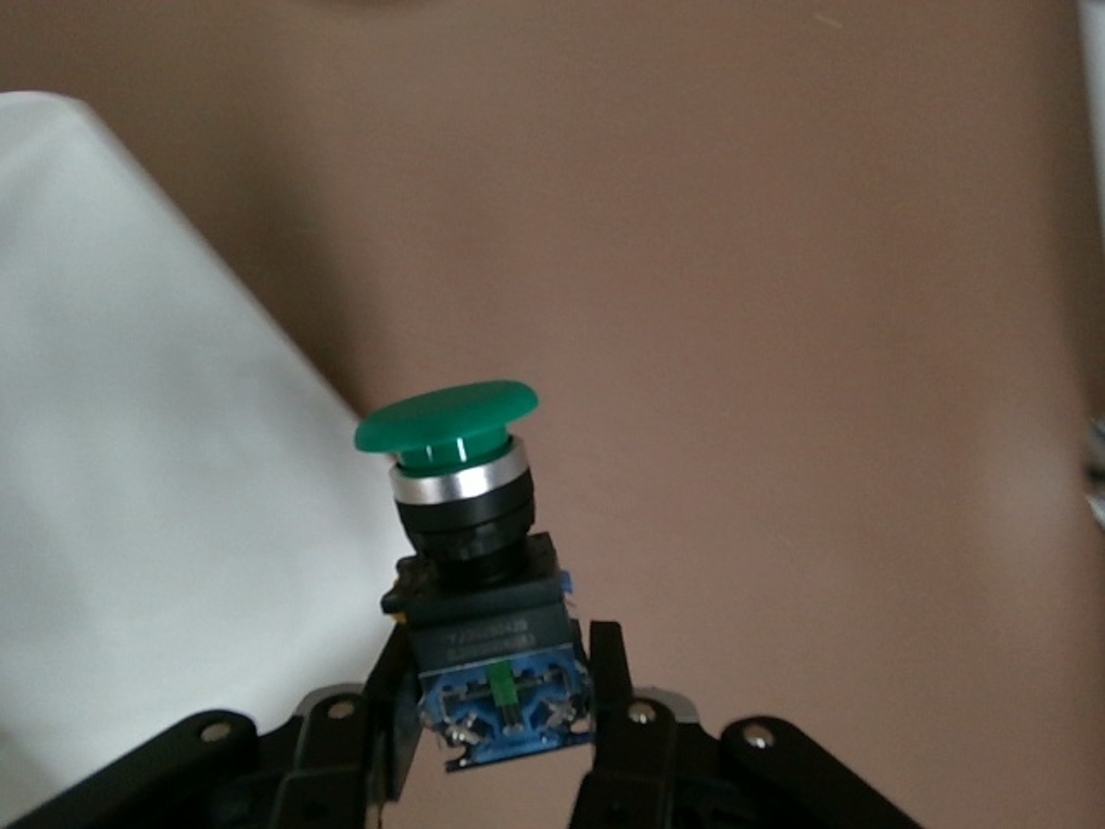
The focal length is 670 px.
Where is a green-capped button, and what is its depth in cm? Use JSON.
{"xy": [446, 430], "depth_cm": 13.1}
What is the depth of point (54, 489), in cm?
26.7
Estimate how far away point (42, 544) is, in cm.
26.7
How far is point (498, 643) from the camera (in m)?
0.138
